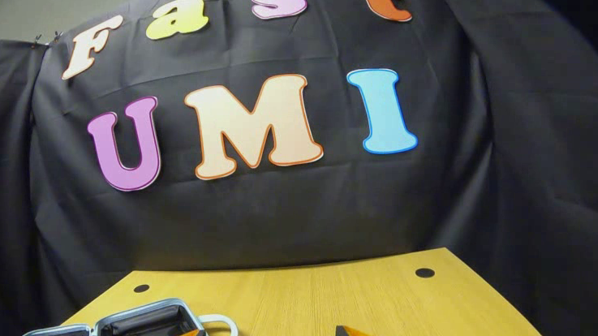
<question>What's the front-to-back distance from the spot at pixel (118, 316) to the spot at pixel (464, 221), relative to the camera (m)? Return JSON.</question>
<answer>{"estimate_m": 0.378}</answer>
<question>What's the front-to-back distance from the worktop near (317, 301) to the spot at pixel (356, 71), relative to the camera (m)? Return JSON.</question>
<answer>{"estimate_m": 0.222}</answer>
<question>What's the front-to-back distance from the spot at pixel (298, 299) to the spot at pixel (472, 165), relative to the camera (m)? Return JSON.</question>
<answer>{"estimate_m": 0.211}</answer>
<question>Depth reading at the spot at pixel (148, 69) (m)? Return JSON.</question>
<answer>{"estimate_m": 0.699}</answer>
